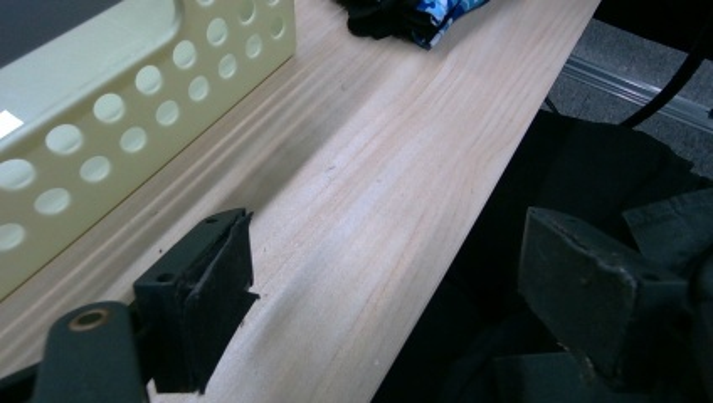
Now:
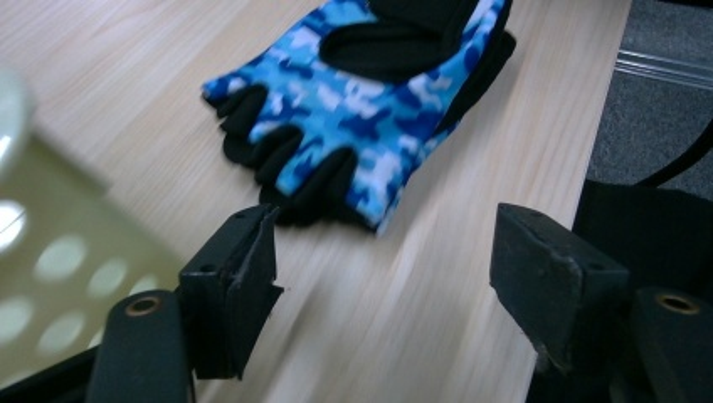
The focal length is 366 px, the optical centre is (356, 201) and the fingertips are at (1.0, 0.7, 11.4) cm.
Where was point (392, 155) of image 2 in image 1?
out of view
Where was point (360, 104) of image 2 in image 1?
out of view
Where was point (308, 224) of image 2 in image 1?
[380, 38]
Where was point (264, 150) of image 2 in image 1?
out of view
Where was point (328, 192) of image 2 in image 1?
[405, 2]
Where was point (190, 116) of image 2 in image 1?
out of view
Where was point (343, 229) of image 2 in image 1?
[403, 45]
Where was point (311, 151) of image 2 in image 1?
out of view
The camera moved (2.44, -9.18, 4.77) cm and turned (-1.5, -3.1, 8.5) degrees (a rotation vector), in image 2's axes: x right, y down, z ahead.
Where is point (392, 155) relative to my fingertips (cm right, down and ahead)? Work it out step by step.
In image 1: out of view, so can't triangulate
Depth ~ 12.6 cm
Right of the camera = (x - centre x) * depth / focal length = (392 - 356) * 12.6 / 366 = 1.2 cm
Down from the camera = (y - centre y) * depth / focal length = (155 - 201) * 12.6 / 366 = -1.6 cm
Offset = (right, down, depth) - fingertips = (1.2, -1.6, 12.6) - (1.0, 0.7, 11.4) = (0.2, -2.3, 1.2) cm
Is that point where the fingertips would close? no
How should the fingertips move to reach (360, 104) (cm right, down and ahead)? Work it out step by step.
In image 1: out of view, so can't triangulate
Depth ~ 13.3 cm
Right of the camera = (x - centre x) * depth / focal length = (360 - 356) * 13.3 / 366 = 0.1 cm
Down from the camera = (y - centre y) * depth / focal length = (104 - 201) * 13.3 / 366 = -3.5 cm
Offset = (right, down, depth) - fingertips = (0.1, -3.5, 13.3) - (1.0, 0.7, 11.4) = (-0.9, -4.2, 1.9) cm
Is that point where the fingertips would close? no
